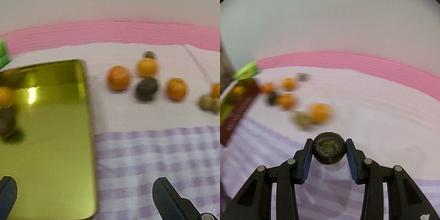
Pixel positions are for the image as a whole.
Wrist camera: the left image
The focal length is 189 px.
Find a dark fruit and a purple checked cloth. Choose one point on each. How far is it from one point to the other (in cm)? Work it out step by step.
Dark fruit: at (147, 88), depth ≈ 26.7 cm
Purple checked cloth: at (175, 158), depth ≈ 22.2 cm
Offset in the image plane ≈ 10.1 cm
Depth offset = 26.7 - 22.2 = 4.5 cm
Straight-line distance = sqrt(offset in the image plane^2 + depth offset^2) = sqrt(10.1^2 + 4.5^2) = 11.1 cm
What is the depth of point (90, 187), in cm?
21.1
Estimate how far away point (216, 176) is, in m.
0.20
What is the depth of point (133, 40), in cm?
40.7
